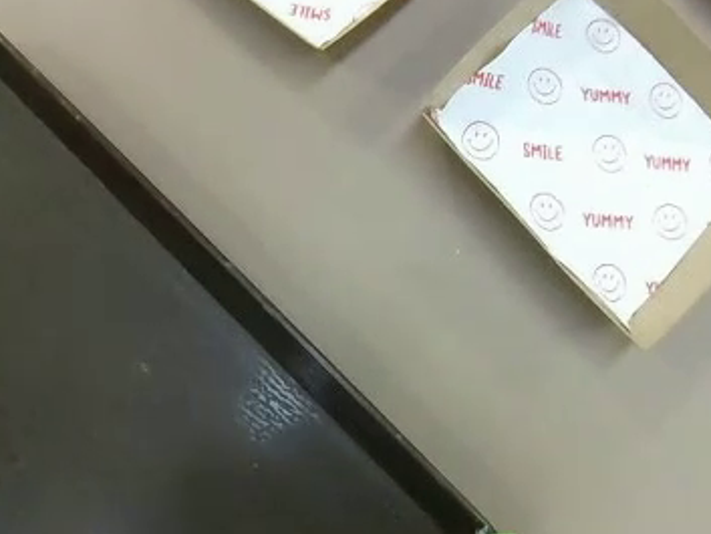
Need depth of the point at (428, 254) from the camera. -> About 33.3 cm
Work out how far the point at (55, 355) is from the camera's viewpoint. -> About 32.2 cm
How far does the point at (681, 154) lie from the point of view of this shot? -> About 33.9 cm
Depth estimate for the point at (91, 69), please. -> About 33.8 cm
